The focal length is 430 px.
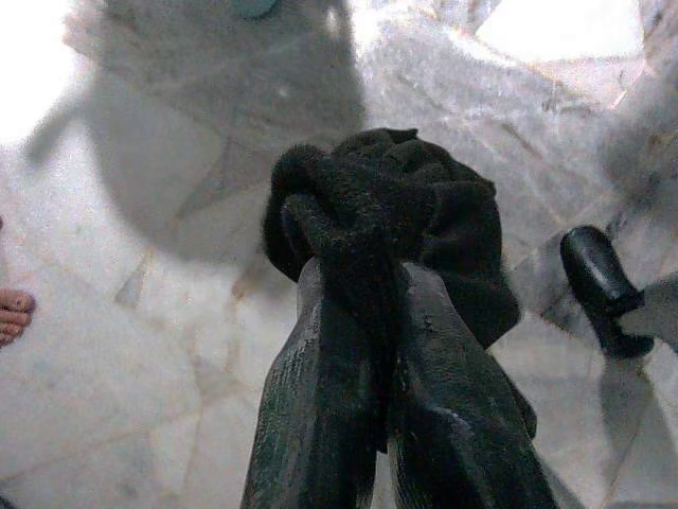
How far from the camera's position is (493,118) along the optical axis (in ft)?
1.996

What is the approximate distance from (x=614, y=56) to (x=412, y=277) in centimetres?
69.8

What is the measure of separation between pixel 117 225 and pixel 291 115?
32.6 cm

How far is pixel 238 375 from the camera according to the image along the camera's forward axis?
0.665m

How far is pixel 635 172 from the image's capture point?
0.595m

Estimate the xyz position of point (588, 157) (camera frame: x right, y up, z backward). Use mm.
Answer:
(347, 134, -599)

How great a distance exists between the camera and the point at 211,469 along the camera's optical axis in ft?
2.242

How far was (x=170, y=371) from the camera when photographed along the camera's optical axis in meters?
0.677

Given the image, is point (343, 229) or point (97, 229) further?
point (97, 229)

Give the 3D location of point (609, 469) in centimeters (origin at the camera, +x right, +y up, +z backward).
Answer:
(38.4, -31.0, -60.9)

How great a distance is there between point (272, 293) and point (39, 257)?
0.390 meters

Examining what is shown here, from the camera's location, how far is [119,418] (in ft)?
2.251

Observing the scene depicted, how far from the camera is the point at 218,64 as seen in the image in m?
0.651

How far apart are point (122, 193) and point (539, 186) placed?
0.631 meters

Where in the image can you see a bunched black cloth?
(392, 212)

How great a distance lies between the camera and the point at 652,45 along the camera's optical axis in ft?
1.936

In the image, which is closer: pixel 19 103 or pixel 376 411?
pixel 376 411

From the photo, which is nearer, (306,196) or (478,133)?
(306,196)
